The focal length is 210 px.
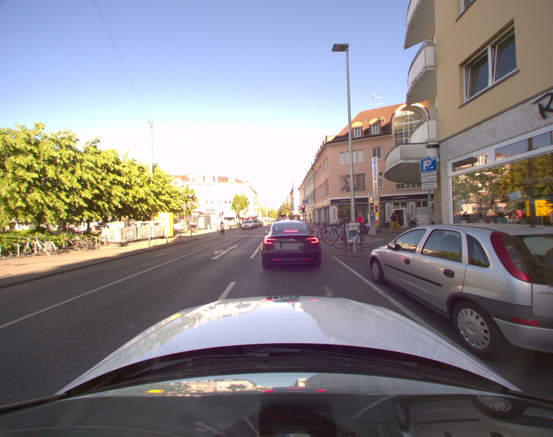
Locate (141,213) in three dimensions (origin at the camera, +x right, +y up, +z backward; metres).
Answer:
(-12.17, 0.30, -18.16)

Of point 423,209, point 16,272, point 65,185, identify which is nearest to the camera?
point 16,272

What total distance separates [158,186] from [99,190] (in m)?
6.63

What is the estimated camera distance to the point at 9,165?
9.51 metres

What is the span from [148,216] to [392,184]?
2611 cm

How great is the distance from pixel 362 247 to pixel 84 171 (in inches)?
651

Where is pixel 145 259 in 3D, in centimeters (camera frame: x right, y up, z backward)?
(-594, -185, -912)

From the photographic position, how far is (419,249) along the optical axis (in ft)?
10.8

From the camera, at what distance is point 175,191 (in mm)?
21671

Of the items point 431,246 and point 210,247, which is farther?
point 210,247

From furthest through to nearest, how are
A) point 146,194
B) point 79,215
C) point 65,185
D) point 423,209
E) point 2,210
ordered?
point 423,209 > point 146,194 > point 79,215 > point 65,185 > point 2,210

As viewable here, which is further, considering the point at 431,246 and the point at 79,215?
the point at 79,215

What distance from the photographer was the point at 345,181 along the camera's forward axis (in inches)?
1050

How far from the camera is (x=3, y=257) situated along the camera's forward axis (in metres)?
9.43

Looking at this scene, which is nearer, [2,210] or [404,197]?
[2,210]

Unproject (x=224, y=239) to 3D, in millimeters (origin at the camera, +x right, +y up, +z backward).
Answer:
(-4453, -1784, -16659)

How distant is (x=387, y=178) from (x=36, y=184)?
19099 mm

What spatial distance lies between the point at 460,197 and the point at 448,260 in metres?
7.44

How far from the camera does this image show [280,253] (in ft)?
18.9

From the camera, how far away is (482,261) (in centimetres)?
229

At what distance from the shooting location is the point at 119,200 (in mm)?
14749

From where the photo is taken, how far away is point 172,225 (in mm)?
20276

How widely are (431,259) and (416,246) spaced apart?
0.45m
